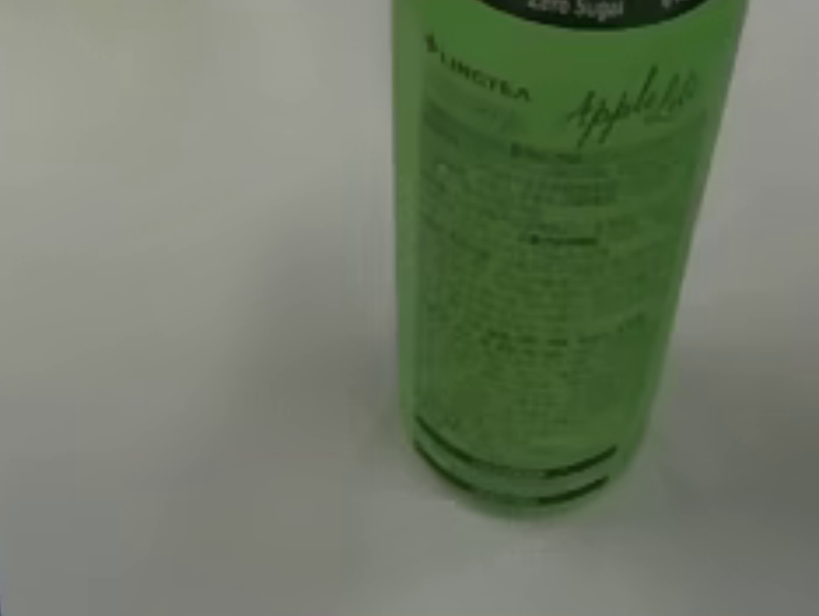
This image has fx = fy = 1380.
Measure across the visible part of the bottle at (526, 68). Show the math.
Real size ≈ 5.8 cm
Edges: (397, 68), (729, 68)
Apparent size = 729 − 397 = 332 px
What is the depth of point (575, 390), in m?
0.292
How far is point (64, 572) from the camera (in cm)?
32.1
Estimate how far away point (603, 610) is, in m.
0.319
